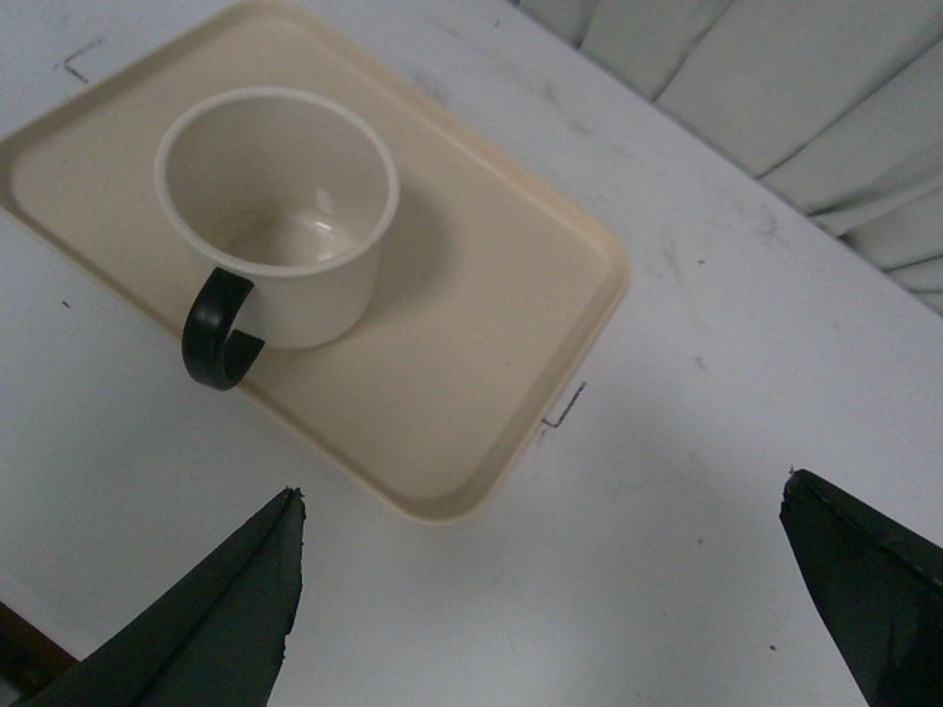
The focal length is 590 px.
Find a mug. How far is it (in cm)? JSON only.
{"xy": [276, 183], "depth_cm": 30.4}
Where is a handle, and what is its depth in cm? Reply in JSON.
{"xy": [221, 354], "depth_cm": 23.4}
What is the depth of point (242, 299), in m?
0.223
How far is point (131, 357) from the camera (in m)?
0.282
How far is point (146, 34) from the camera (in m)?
0.358
